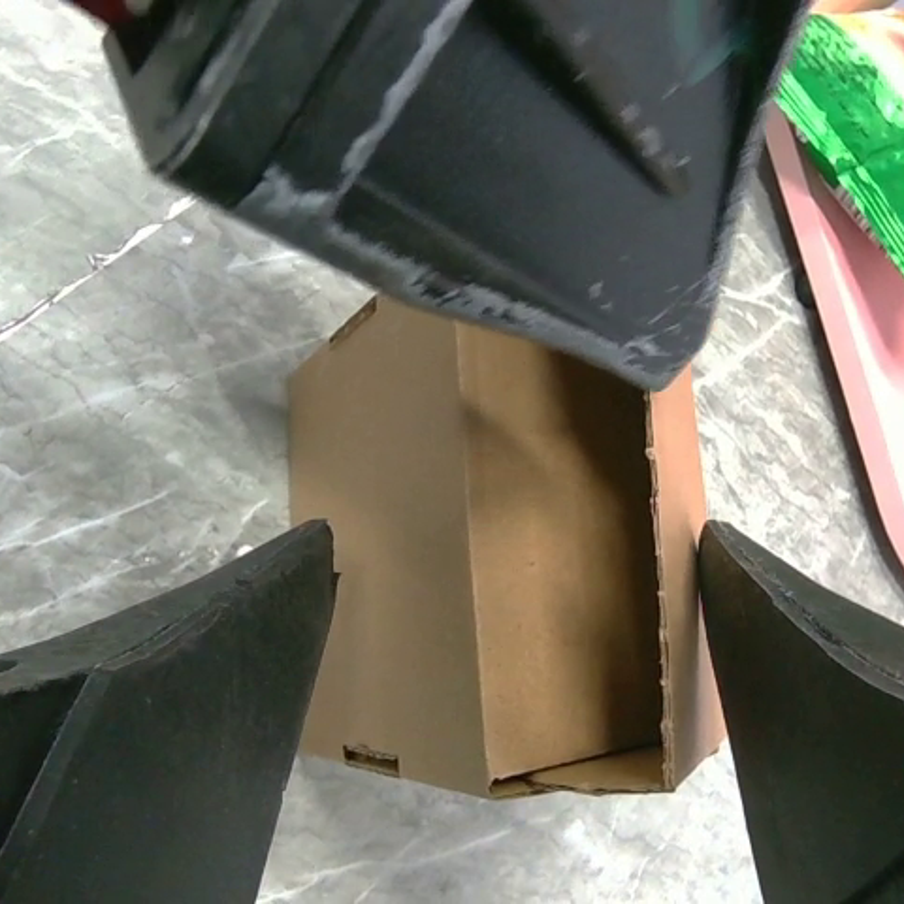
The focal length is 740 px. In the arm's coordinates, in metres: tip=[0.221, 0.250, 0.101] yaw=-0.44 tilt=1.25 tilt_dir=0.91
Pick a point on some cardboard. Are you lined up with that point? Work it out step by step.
Cardboard: pixel (511, 498)
Where the gripper would land if lowered vertically: (513, 539)
Error right in the image: about -0.006 m
Error up in the image: about 0.006 m
Image right, in the arm's axes = (cos(yaw), sin(yaw)) = (cos(-0.44), sin(-0.44)) = (0.905, -0.426)
Image up, in the arm's axes = (-sin(yaw), cos(yaw)) = (0.426, 0.905)
Move = error right * image right + error up * image up = -0.006 * (0.905, -0.426) + 0.006 * (0.426, 0.905) = (-0.003, 0.008) m
Target = tip + move = (0.221, 0.250) + (-0.003, 0.008) = (0.218, 0.258) m
Length of the move = sqrt((-0.003)^2 + 0.008^2) = 0.009 m
Lined up (within 0.02 m)? 0.009 < 0.02, so yes
